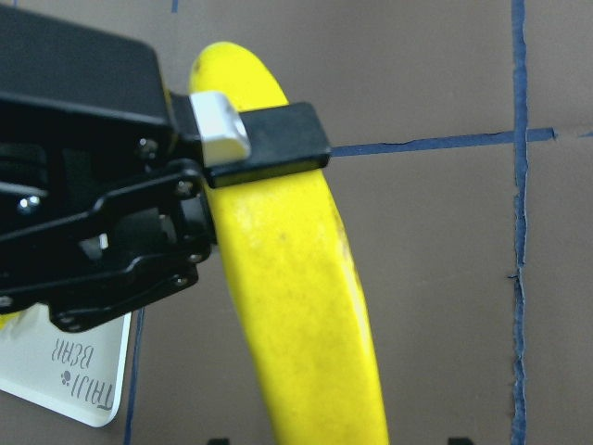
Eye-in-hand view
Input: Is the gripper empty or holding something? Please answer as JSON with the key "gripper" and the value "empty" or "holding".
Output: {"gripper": "holding"}
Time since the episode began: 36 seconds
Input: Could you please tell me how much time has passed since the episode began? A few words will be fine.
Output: 36 seconds
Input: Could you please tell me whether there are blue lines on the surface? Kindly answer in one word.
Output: Yes
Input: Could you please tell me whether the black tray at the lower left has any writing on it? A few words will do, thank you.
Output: The tray is white, and has writing.
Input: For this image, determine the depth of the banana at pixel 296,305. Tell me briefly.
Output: In this image, the depth of the banana at pixel 296,305 is roughly 5.4 inches.
